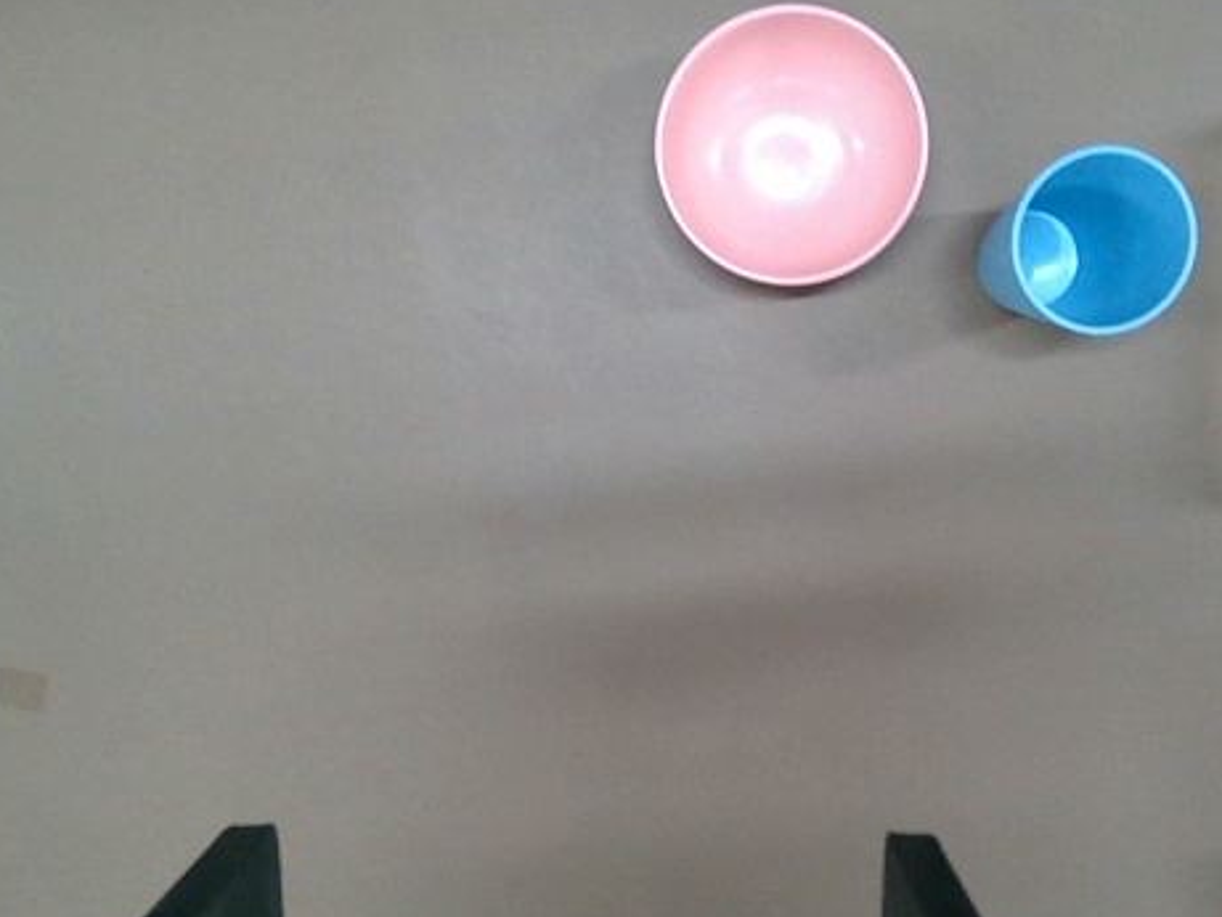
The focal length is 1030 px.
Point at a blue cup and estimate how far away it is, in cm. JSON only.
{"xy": [1098, 237], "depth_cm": 53.3}
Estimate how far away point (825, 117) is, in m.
0.541
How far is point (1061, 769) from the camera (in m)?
0.598
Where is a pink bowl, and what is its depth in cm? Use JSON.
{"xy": [788, 144], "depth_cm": 54.8}
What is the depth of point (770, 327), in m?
0.573
